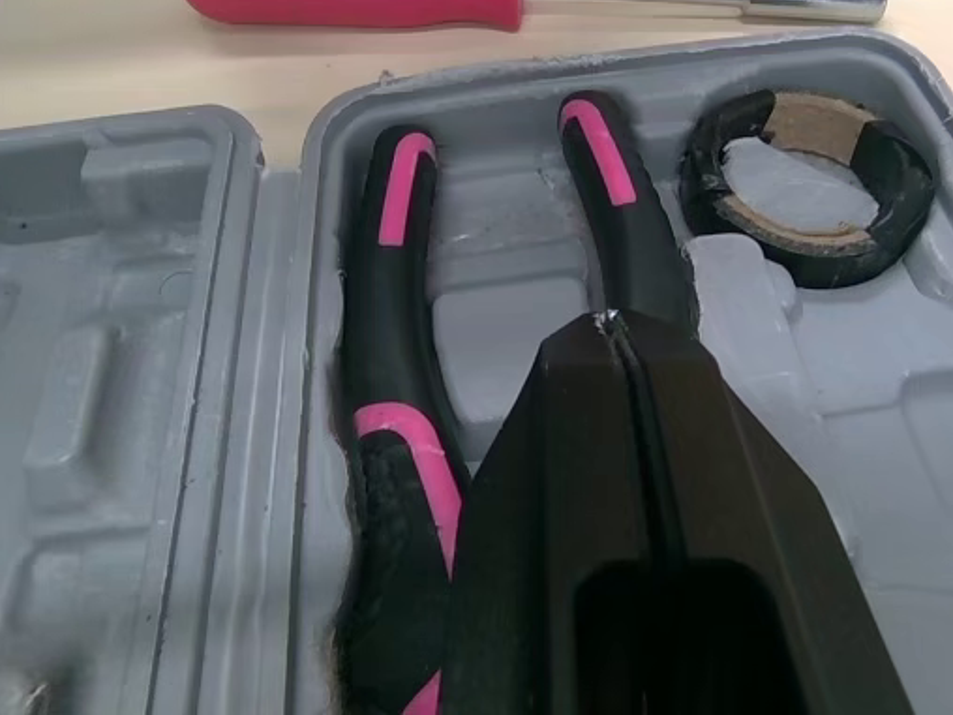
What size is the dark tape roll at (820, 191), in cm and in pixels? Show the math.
True size ≈ 4.3 cm
Endpoints: (695, 129), (912, 238)
Apparent size = √((912 − 695)² + (238 − 129)²) = 243 px
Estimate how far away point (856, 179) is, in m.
0.143
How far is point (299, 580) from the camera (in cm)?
9.6
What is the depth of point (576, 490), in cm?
6.1
